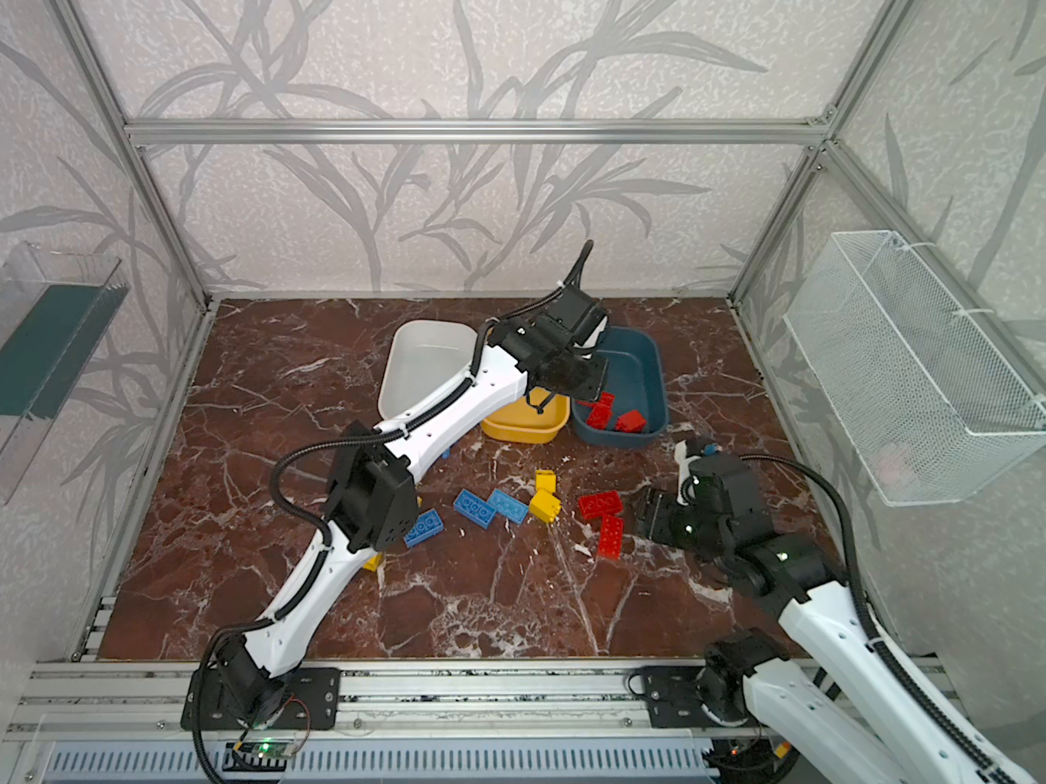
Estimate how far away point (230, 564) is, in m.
0.869
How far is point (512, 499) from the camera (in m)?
0.932
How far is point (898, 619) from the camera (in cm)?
85.2
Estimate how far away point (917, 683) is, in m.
0.462
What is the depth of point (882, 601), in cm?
88.0
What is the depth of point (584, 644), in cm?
79.9
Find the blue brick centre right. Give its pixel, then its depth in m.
(500, 502), 0.930 m
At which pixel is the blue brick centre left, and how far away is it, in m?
(472, 506), 0.907 m
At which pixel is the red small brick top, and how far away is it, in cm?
(632, 421), 98.8 cm
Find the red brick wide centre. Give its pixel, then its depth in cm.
(608, 503), 91.0 cm
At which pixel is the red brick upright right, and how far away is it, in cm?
(612, 535), 87.4 cm
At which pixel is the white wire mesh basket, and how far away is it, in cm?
(931, 407), 64.2 cm
